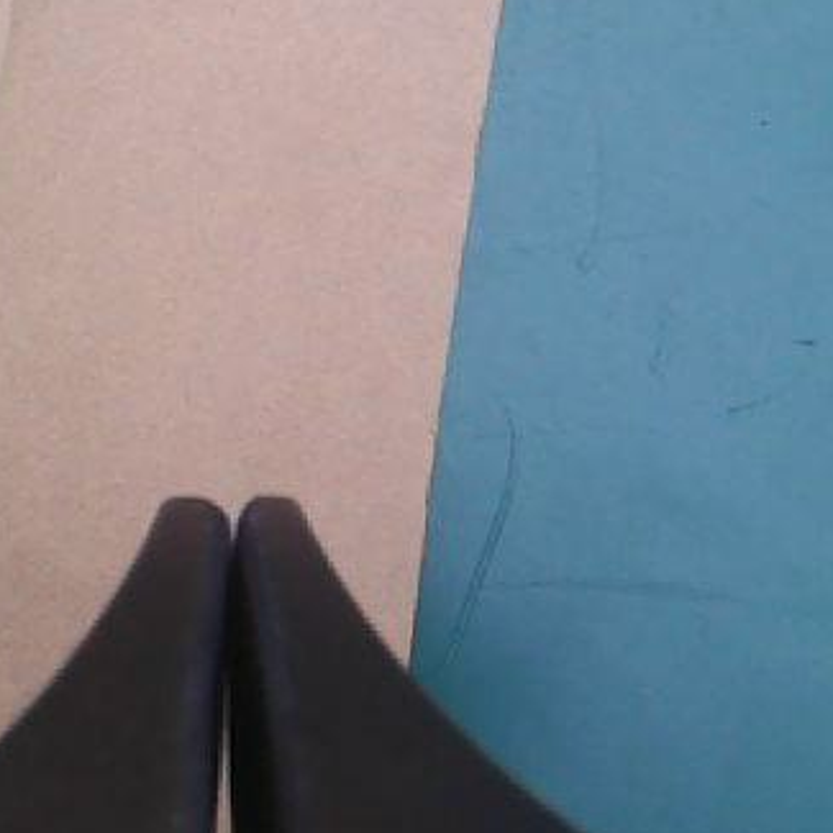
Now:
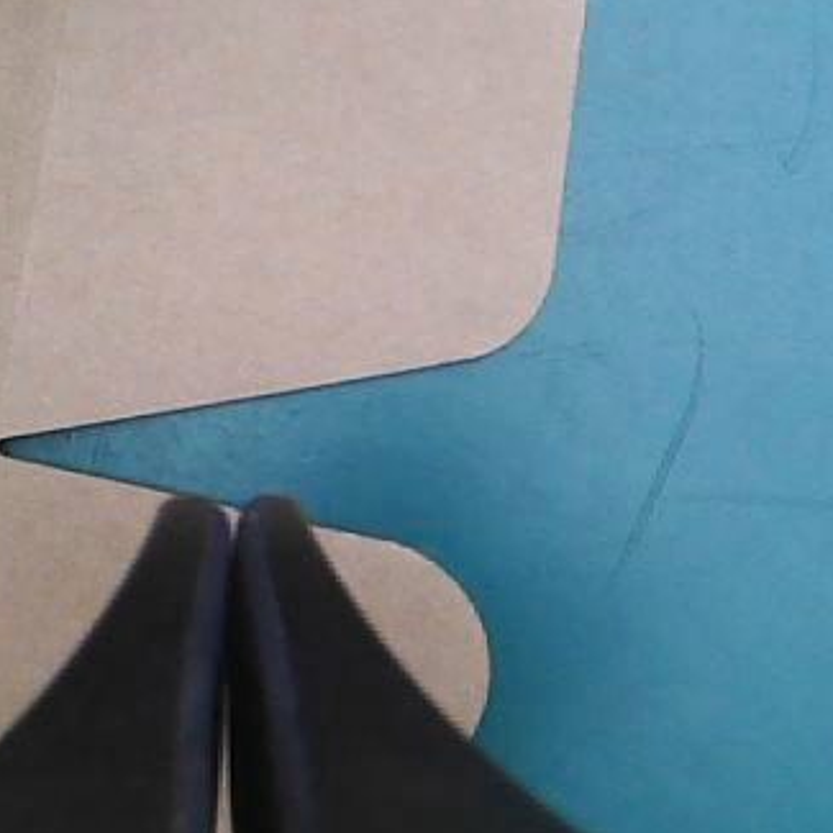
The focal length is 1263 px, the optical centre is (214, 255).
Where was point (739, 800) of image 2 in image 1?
out of view
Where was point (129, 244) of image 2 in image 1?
out of view
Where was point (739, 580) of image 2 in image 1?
[558, 663]
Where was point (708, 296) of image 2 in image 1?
[517, 390]
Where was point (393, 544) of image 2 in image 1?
hidden
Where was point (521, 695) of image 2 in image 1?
hidden
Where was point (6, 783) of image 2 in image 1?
on the gripper
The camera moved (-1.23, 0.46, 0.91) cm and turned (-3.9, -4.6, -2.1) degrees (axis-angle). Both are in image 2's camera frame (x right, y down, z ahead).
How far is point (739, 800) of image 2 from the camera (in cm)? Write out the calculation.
Match in image 1: out of view, so can't triangulate
Depth by eye ≈ 21.5 cm
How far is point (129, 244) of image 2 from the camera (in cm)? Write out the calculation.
Match in image 1: out of view, so can't triangulate
Depth by eye ≈ 24.2 cm
